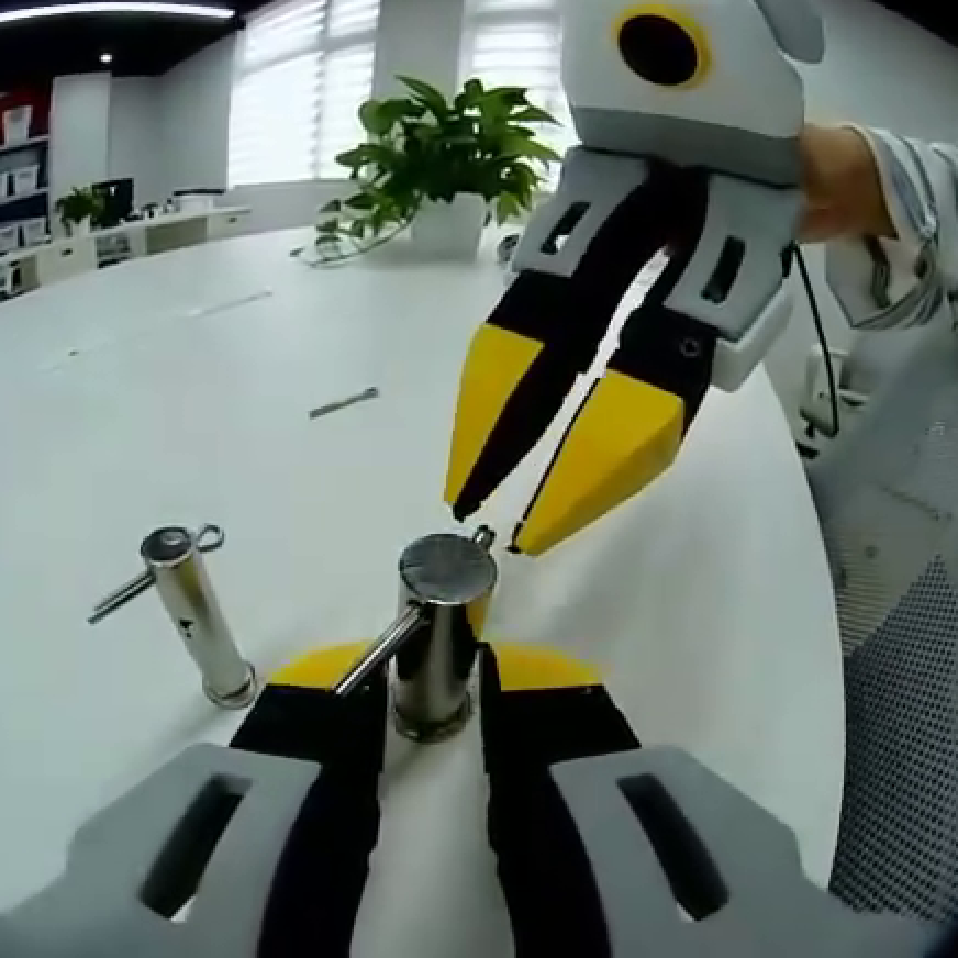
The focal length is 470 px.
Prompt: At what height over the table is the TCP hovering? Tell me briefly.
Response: The drop is 2.3 centimeters.

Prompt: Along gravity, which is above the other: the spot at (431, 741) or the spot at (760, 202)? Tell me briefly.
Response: It's the spot at (760, 202).

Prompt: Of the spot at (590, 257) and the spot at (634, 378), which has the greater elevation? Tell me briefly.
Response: The spot at (590, 257) is higher.

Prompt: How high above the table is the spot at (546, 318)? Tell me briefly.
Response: Its height is 10.2 centimeters.

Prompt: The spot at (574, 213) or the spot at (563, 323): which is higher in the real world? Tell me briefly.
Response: It's the spot at (574, 213).

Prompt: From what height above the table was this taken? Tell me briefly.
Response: The camera is at 13.2 centimeters.

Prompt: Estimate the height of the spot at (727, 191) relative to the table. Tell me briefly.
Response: It's 14.9 centimeters up.

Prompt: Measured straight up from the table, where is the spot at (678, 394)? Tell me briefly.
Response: Its height is 9.6 centimeters.

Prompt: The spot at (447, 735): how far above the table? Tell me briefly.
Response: Its height is 0.0 centimeters.

